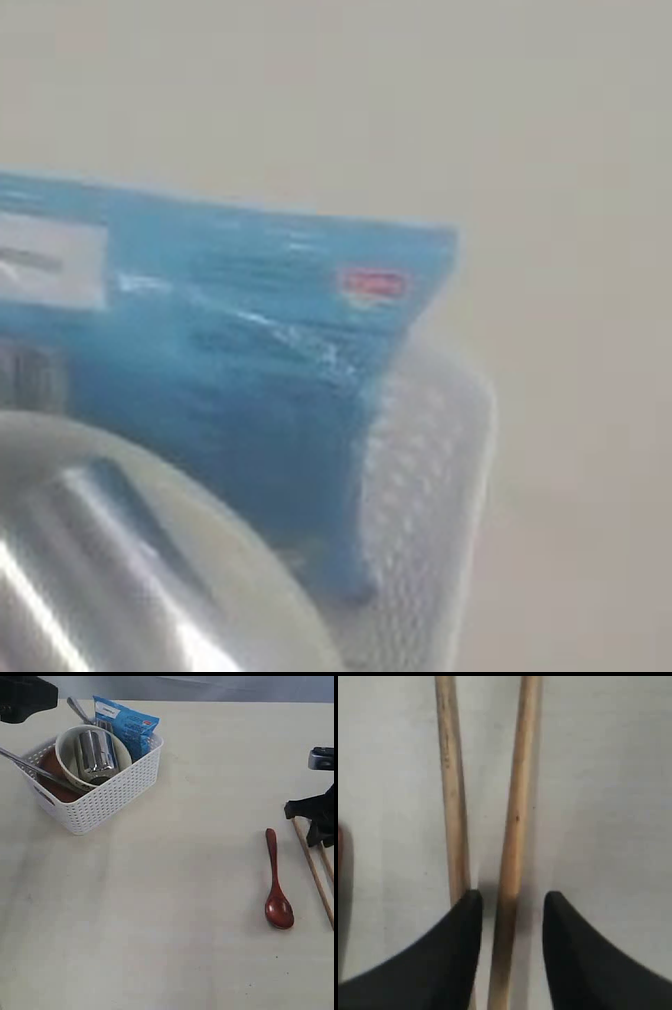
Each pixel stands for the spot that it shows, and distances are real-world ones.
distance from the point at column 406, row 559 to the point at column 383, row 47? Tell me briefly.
Somewhere around 233 mm.
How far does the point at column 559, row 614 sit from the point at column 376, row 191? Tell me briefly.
Somewhere around 167 mm.
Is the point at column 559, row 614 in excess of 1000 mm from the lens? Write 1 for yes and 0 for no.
0
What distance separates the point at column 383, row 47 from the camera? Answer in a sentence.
That's 594 mm.
